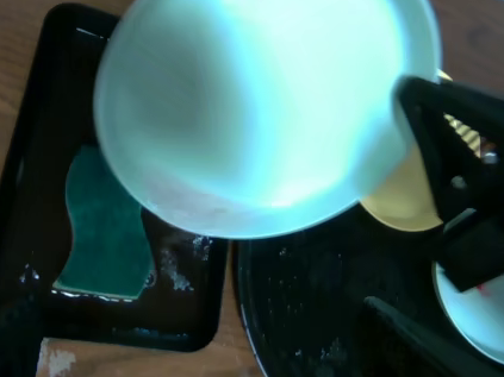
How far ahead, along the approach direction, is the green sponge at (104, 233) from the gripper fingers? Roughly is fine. 20 centimeters
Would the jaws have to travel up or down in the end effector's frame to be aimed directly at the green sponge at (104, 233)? down
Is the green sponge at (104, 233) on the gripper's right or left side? left
